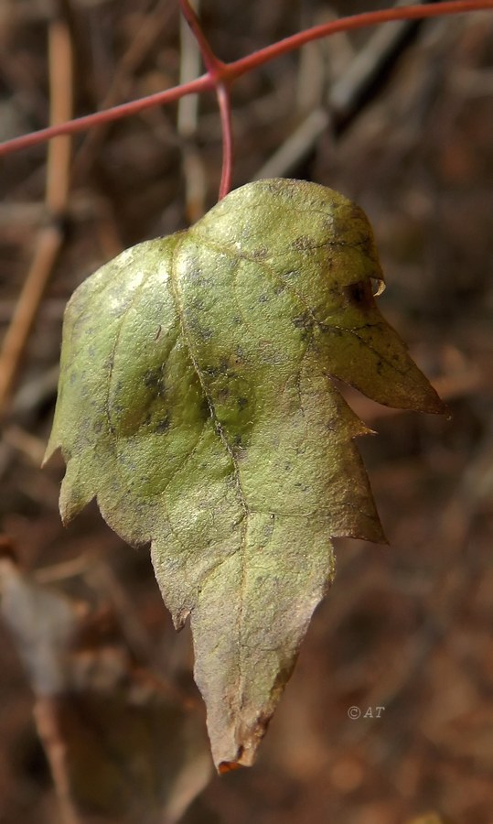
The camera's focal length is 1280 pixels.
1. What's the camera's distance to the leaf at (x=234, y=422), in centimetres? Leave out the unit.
16.5
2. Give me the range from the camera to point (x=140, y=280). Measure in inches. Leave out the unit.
6.8
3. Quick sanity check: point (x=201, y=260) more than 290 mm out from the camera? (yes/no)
no
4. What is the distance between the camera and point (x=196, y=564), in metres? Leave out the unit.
0.163
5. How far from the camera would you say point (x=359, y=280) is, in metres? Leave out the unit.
0.163
